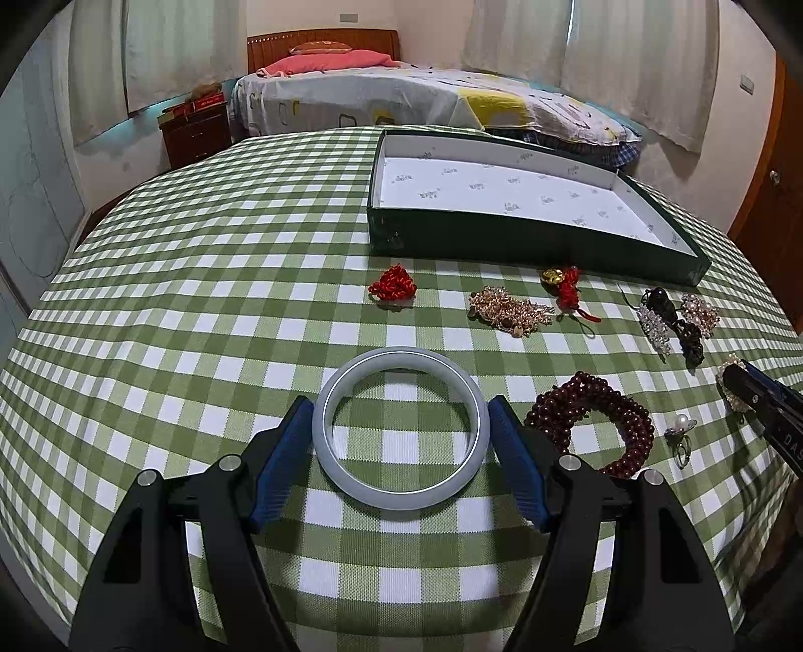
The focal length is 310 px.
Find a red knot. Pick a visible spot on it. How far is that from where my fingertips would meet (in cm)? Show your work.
Where the fingertips would meet: pixel (401, 404), depth ≈ 13.1 cm
Red knot: pixel (394, 286), depth ≈ 16.6 cm
Forward = object depth − fingertip depth = 16.6 − 13.1 = 3.5 cm
Right of the fingertips ≈ -0.4 cm
Down from the fingertips ≈ -5.5 cm
Distance = √(forward² + right² + down²) = √(3.5² + (-0.4)² + (-5.5)²) = 6.5 cm
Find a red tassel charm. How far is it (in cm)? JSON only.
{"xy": [567, 288], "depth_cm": 17.4}
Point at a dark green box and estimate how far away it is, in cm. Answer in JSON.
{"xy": [502, 240], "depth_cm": 18.9}
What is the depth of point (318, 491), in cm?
10.5
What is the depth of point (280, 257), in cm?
19.8
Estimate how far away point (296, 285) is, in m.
0.180
